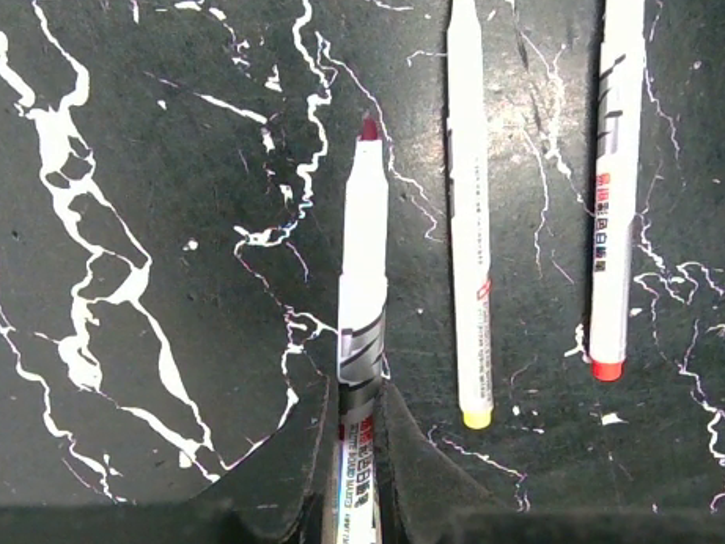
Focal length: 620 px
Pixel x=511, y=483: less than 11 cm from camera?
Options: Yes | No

No

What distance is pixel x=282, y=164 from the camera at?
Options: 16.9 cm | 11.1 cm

16.9 cm

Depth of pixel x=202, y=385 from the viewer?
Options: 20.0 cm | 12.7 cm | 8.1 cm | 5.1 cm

20.0 cm

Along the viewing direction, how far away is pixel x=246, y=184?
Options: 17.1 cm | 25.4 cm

17.1 cm

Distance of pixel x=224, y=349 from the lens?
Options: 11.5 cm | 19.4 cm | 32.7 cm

19.4 cm

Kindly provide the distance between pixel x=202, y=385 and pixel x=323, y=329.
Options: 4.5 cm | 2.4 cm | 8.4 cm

4.5 cm

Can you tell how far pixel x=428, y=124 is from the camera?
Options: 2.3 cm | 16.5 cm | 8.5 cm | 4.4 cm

16.5 cm

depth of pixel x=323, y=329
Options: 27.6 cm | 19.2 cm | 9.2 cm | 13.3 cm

19.2 cm

